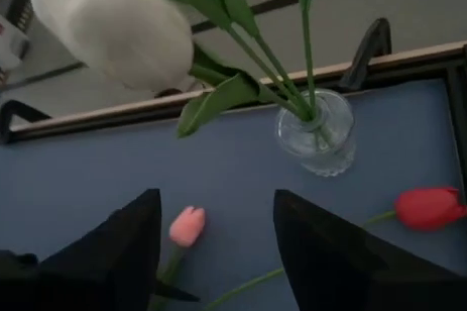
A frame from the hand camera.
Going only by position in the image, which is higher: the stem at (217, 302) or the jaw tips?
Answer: The jaw tips.
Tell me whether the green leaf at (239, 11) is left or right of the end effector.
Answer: Right.
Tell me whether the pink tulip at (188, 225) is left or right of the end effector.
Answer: Left.
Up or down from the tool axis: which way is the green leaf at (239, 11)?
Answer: Up.
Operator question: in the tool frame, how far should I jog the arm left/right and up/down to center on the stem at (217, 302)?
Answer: 1.9 cm right / 22.7 cm down.
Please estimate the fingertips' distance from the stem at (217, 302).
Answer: Roughly 28.9 cm.
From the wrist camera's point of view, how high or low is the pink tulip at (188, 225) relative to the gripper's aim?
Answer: 16.3 cm down.
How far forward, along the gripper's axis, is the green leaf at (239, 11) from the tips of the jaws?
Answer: Roughly 14.5 cm.
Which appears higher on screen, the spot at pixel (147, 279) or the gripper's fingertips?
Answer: The gripper's fingertips.
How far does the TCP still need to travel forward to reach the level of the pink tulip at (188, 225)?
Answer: Roughly 22.7 cm.
